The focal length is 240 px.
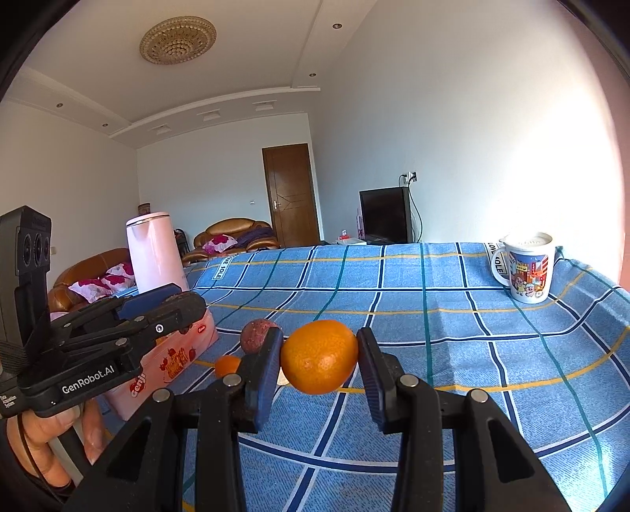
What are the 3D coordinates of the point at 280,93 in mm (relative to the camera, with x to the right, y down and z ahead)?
(-595, -2816, 3036)

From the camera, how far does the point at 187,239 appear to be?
13.050 ft

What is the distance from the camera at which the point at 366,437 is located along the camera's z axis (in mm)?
148

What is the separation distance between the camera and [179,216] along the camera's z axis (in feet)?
12.767

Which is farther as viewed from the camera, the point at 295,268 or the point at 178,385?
the point at 295,268

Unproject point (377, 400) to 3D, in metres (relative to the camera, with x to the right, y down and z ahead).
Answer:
(0.020, 0.044, 0.073)

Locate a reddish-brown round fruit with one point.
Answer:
(258, 336)

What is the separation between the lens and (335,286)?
0.446 metres

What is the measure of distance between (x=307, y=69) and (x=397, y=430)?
3.636 m

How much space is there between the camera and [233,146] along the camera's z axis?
152.24 inches

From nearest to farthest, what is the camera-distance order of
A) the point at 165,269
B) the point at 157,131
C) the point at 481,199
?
the point at 165,269 → the point at 481,199 → the point at 157,131

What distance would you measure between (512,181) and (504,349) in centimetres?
108.1

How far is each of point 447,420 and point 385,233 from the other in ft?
6.385

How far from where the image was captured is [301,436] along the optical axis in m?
0.158

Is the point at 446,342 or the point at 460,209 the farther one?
the point at 460,209

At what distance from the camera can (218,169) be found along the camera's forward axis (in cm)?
389.4

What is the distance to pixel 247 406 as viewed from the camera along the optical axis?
68 millimetres

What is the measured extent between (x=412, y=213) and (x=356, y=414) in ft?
5.771
